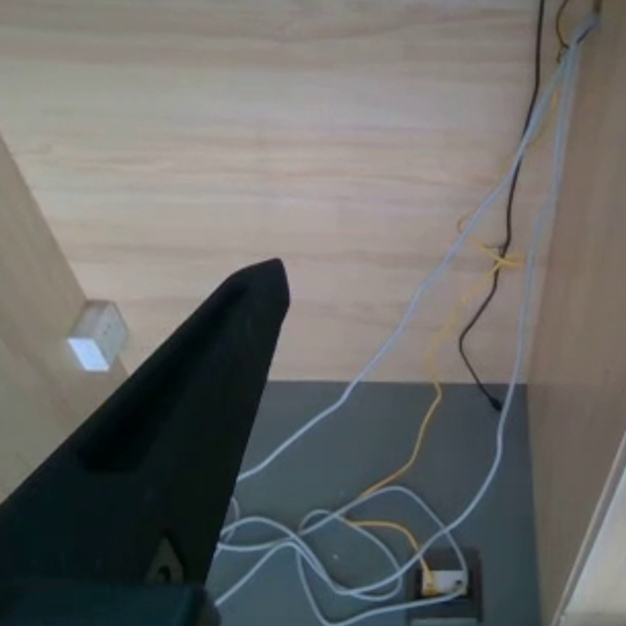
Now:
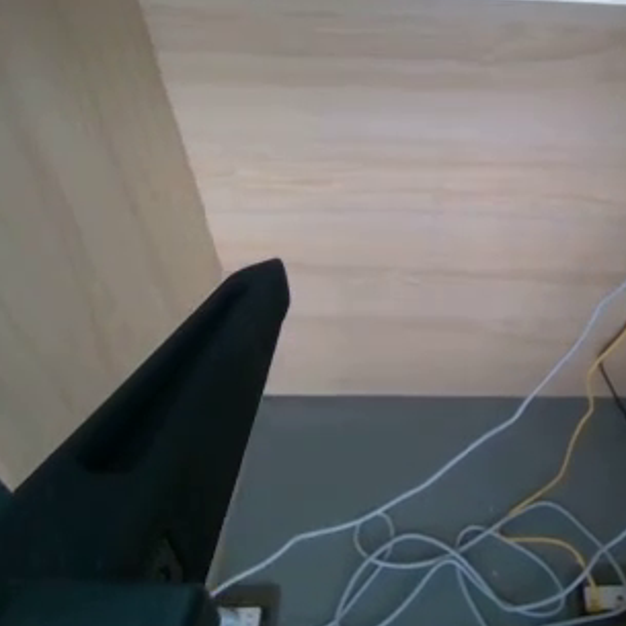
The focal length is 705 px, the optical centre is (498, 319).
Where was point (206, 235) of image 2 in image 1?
[38, 213]
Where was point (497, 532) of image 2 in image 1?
[342, 516]
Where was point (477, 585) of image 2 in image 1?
[313, 568]
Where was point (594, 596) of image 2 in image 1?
[429, 580]
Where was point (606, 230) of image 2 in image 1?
[441, 213]
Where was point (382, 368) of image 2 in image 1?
hidden
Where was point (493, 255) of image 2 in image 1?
[332, 237]
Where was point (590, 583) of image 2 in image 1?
[424, 567]
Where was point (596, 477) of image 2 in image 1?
[452, 463]
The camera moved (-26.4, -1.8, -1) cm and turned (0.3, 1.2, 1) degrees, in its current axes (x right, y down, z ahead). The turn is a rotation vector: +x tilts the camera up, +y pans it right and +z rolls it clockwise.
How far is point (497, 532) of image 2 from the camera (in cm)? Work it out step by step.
Match in image 1: (342, 516)
Lens distortion: small
Without the rotation = (342, 516) rotated by (-0.3, -1.2, -1) degrees = (330, 524)
Disparity in x = 330 - 497 = -167 px
Pixels from centre = 330 - 498 = -168 px
Depth = (focal length * move right - pixels from centre * move ahead) / disparity = (705 * (-26.4) - (-168) * (-1)) / (-167) = (-18612 - 168) / (-167) = -18780 / (-167) = 112.5 cm
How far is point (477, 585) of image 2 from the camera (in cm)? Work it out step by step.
Match in image 1: (313, 568)
Lens distortion: small
Without the rotation = (313, 568) rotated by (-0.3, -1.2, -1) degrees = (301, 577)
Disparity in x = 301 - 477 = -176 px
Pixels from centre = 301 - 498 = -197 px
Depth = (focal length * move right - pixels from centre * move ahead) / disparity = (705 * (-26.4) - (-197) * (-1)) / (-176) = (-18612 - 197) / (-176) = -18809 / (-176) = 106.9 cm
